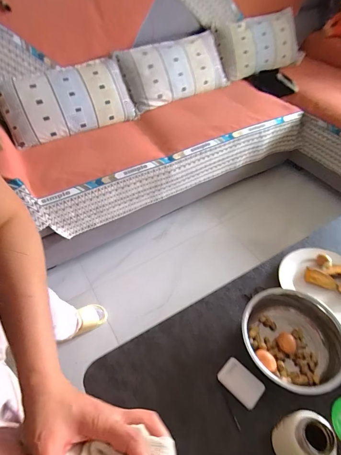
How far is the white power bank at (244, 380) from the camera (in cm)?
66.5
